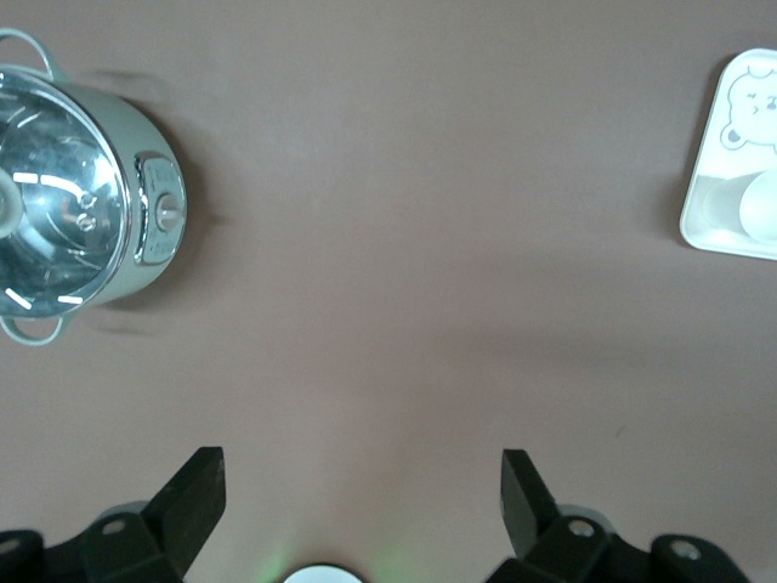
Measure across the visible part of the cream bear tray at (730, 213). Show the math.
Physical size ≈ 21.0 cm
Edges: (728, 64), (728, 252)
Apparent size = 252 - 64 = 188 px
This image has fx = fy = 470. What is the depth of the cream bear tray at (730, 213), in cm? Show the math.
Distance = focal length * physical size / apparent size = 470 * 21.0 / 188 = 52.5 cm
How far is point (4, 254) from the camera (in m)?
0.495
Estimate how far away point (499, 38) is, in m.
0.528
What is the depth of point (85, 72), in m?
0.554
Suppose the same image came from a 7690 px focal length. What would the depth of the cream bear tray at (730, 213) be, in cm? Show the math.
Distance = focal length * physical size / apparent size = 7690 * 21.0 / 188 = 859.0 cm
